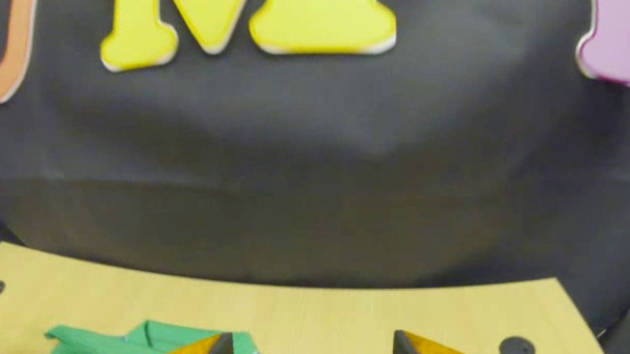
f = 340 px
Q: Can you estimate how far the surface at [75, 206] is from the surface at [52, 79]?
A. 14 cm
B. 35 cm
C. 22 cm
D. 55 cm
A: C.
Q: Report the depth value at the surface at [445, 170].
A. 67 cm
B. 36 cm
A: B.
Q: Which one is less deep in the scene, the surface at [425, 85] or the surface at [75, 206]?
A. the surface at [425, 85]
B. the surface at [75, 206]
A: A.
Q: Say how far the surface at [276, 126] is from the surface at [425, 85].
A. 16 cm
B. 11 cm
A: A.
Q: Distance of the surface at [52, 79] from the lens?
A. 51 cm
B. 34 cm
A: B.
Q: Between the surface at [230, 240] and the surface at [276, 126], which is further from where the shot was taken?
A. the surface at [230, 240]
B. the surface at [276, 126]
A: A.
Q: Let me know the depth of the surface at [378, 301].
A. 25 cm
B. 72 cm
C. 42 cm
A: C.
